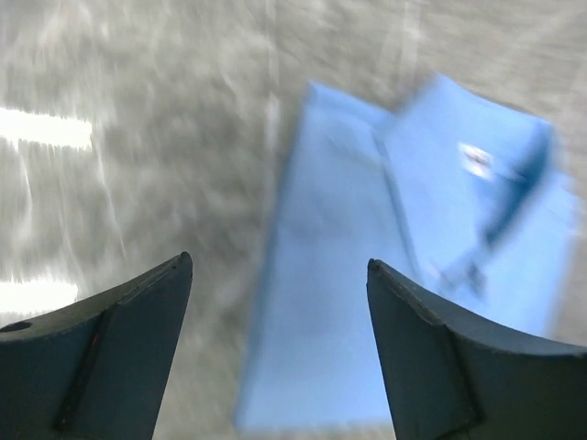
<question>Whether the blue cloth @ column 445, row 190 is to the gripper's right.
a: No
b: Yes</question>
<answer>b</answer>
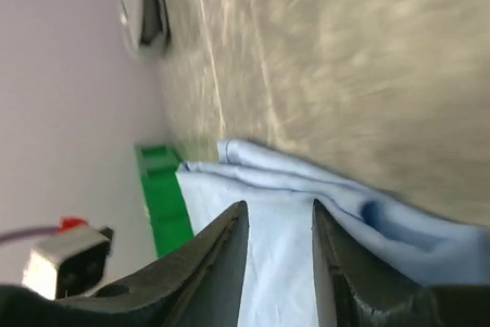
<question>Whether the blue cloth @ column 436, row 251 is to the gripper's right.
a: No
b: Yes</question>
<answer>b</answer>
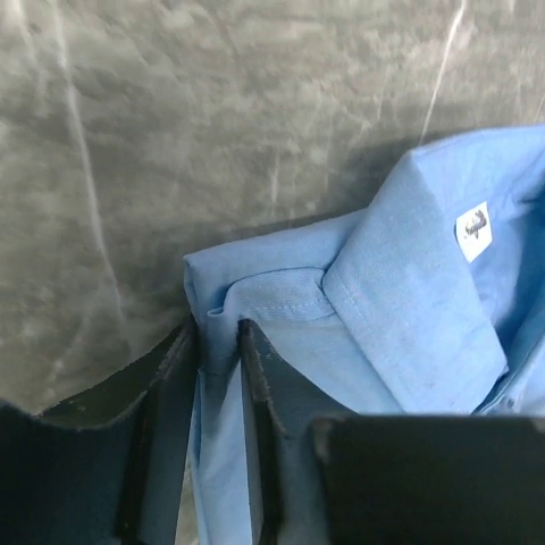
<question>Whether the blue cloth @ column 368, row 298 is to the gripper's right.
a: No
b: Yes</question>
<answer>b</answer>
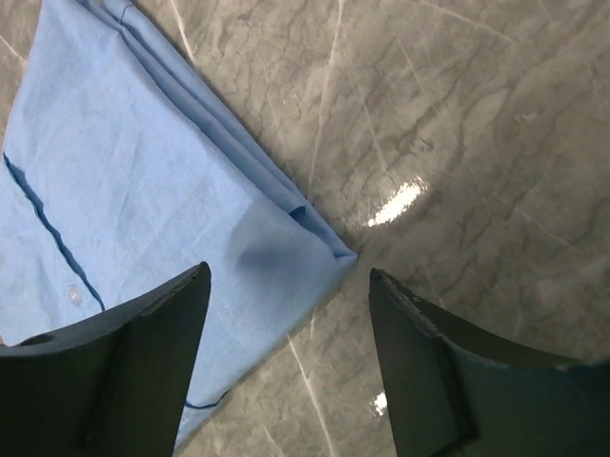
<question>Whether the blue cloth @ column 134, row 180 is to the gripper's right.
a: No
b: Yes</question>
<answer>a</answer>
